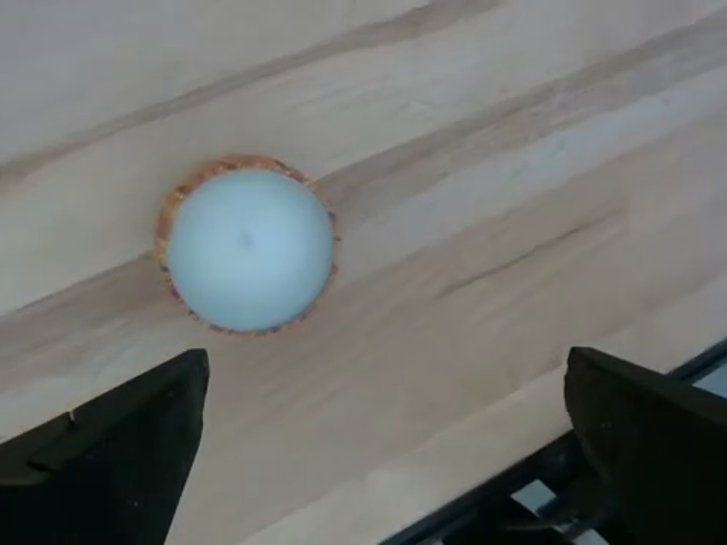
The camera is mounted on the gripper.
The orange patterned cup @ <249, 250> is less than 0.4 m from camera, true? Yes.
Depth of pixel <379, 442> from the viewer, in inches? 9.4 in or so.
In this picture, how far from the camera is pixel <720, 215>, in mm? Approximately 284 mm.
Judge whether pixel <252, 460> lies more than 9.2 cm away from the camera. Yes.
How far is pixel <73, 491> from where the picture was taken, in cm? The camera is 6.0 cm from pixel <73, 491>.
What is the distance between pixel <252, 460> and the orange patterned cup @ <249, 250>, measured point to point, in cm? That's roughly 10.9 cm.
